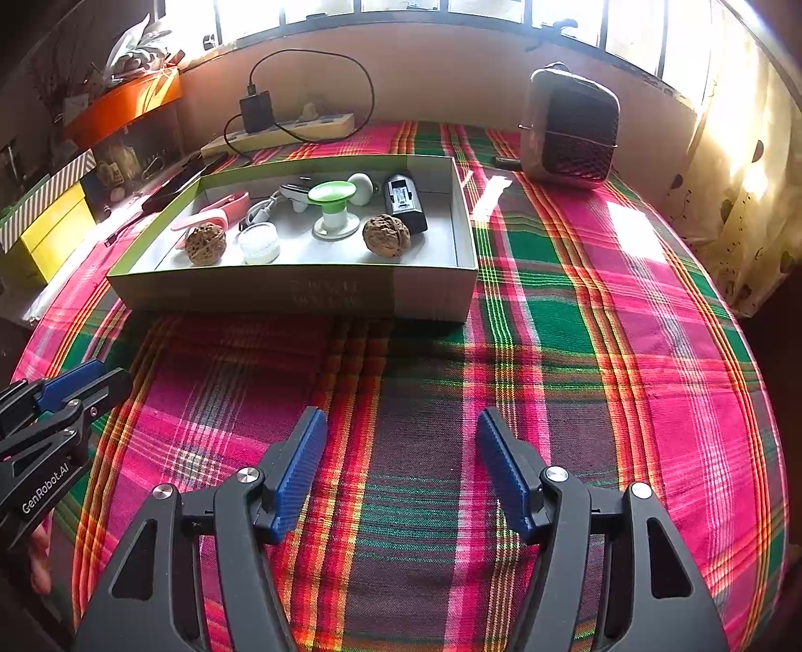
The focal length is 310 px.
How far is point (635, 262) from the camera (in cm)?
20.0
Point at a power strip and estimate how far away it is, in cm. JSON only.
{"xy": [338, 125], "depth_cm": 35.6}
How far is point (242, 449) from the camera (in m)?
0.115
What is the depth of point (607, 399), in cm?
12.7
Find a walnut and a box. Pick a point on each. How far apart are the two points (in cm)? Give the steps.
Walnut: pixel (385, 234), depth ≈ 16.9 cm
Box: pixel (316, 277), depth ≈ 13.7 cm
Difference in the image plane ≈ 4.3 cm
Depth difference = 16.9 − 13.7 = 3.2 cm
Straight-line distance = √(difference in the image plane² + depth difference²) = √(4.3² + 3.2²) = 5.4 cm
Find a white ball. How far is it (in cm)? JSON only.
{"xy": [366, 195], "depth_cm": 21.7}
